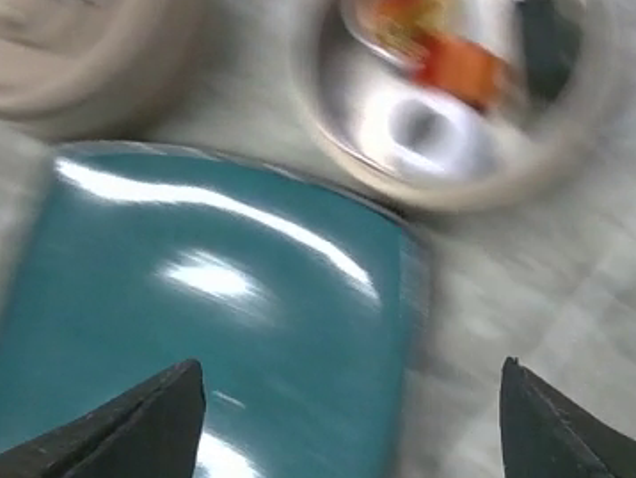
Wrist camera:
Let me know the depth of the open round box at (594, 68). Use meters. About 0.24m
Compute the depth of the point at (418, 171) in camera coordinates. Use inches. About 10in
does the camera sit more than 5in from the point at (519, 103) Yes
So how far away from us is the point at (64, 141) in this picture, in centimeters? About 32cm
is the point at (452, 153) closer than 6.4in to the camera No
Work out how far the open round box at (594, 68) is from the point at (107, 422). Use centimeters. About 20cm
